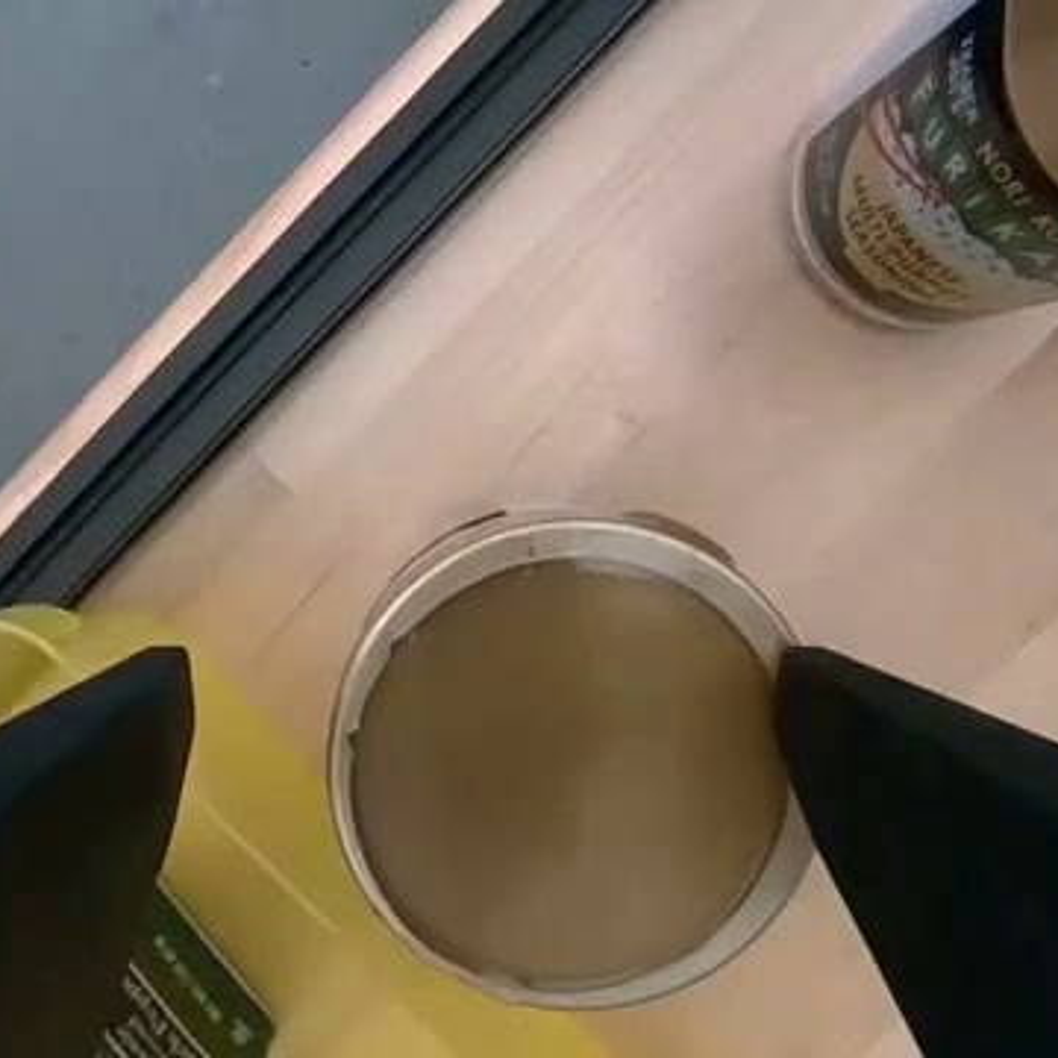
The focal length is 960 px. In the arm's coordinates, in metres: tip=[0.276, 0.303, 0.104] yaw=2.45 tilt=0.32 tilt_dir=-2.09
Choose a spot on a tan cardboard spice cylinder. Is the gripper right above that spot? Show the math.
Tan cardboard spice cylinder: pixel (574, 827)
Spot straight below the gripper: (483, 703)
Offset right in the image ≈ 0.011 m
Offset up in the image ≈ -0.015 m
Image right, in the arm's axes = (cos(yaw), sin(yaw)) = (cos(2.45), sin(2.45)) = (-0.770, 0.638)
Image up, in the arm's axes = (-sin(yaw), cos(yaw)) = (-0.638, -0.770)
Move = offset right · image right + offset up · image up = 0.011 · (-0.770, 0.638) + (-0.015) · (-0.638, -0.770) = (0.001, 0.019) m
Goal = tip + move = (0.276, 0.303) + (0.001, 0.019) = (0.277, 0.322) m
Distance to move = √(0.001² + 0.019²) = 0.019 m
Lined up (within 0.02 m)? 0.019 < 0.02, so yes
